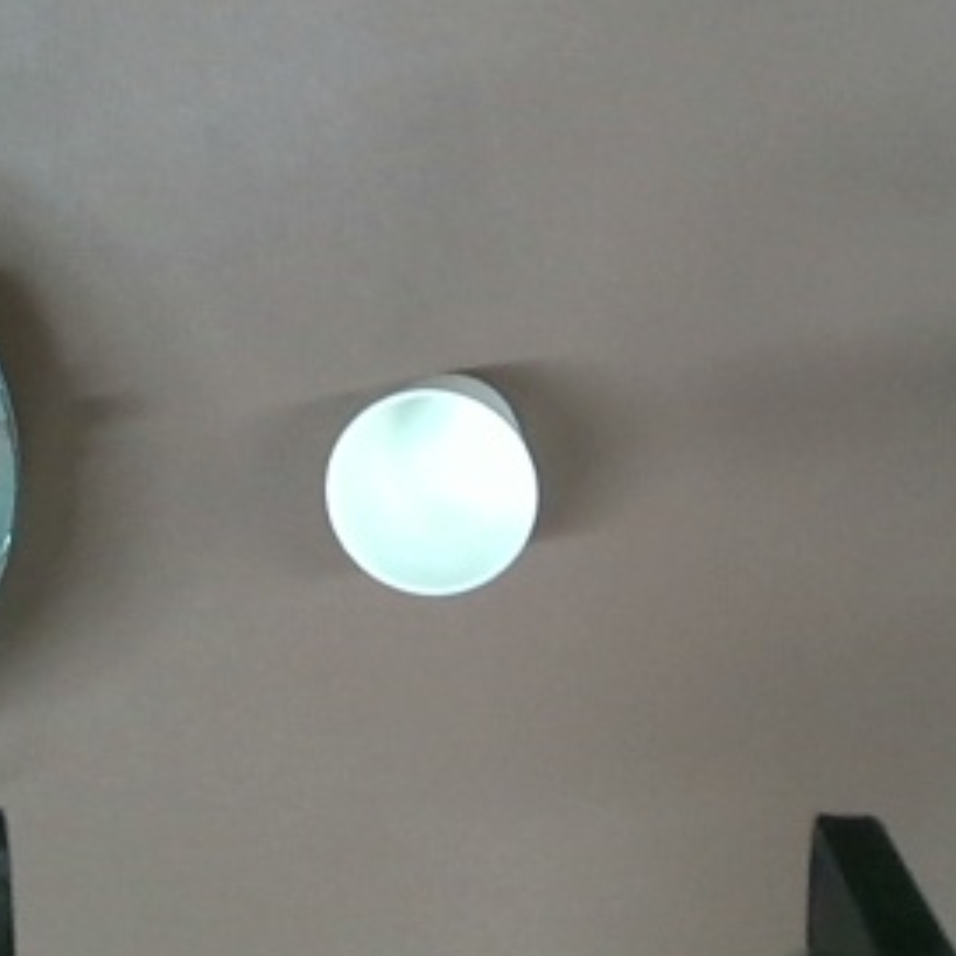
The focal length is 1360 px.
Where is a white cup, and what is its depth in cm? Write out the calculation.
Location: (432, 474)
Edges: (338, 538), (526, 444)
Size in pixels = sqrt((526 - 338)^2 + (538 - 444)^2) = 210 px
Real size ≈ 7.7 cm
Distance from the camera = focal length * real size / size in pixels = 1360 * 7.7 / 210 = 49.9 cm
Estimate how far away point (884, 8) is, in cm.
53.0
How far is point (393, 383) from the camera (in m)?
0.57
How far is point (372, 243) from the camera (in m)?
0.56
